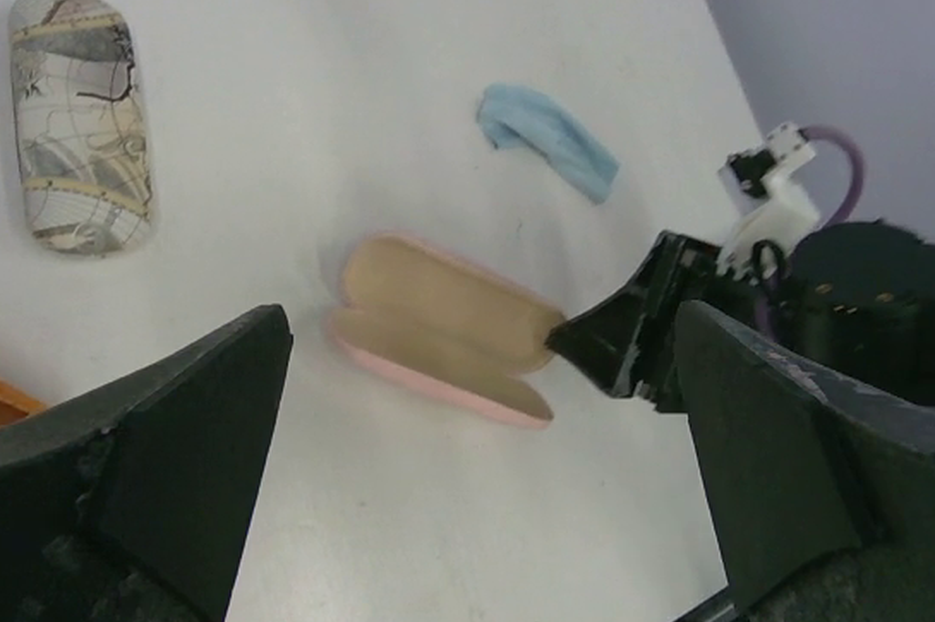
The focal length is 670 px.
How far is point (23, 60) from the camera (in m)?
0.35
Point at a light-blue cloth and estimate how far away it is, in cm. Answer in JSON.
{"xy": [518, 117], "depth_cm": 55.3}
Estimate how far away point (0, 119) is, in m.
0.37
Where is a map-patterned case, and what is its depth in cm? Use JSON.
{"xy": [72, 71], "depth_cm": 35.9}
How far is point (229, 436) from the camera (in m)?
0.11
